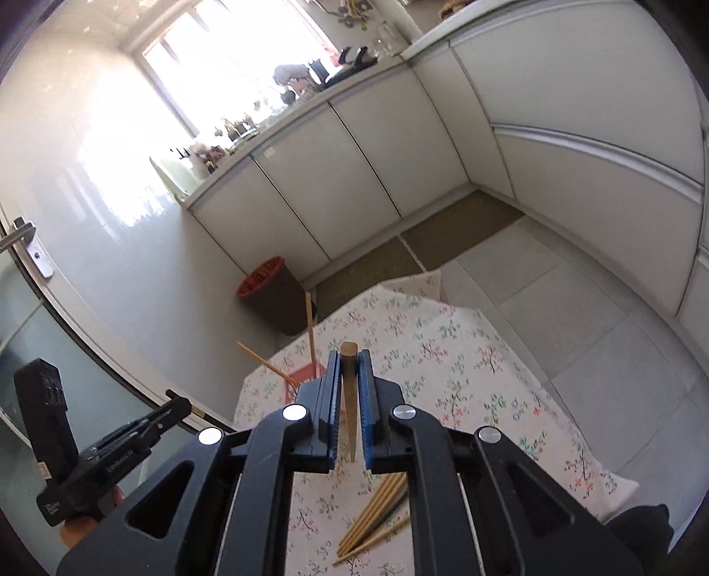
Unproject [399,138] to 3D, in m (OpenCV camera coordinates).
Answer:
(0.219, -0.678, 1.049)

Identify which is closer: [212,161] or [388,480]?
[388,480]

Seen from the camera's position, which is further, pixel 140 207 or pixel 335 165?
pixel 335 165

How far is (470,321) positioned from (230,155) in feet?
5.21

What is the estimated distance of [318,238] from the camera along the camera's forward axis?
1.28 metres

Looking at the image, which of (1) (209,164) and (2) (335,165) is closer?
(2) (335,165)

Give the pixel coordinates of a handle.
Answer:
(22,239)

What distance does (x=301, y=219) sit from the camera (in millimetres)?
1216

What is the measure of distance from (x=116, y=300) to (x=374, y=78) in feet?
4.08

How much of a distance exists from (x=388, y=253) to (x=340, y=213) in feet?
0.95

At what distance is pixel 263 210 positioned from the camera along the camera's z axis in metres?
1.16

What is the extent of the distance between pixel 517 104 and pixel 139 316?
1.23 meters

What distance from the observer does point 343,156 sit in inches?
42.29

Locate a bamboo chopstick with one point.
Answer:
(350, 411)

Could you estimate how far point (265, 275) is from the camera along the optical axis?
1.26 meters

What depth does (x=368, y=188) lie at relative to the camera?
1168 mm

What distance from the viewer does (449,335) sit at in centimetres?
45.0

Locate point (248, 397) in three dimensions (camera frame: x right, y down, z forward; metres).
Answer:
(-0.261, 0.268, 0.635)

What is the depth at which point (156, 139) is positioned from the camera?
3.373 feet
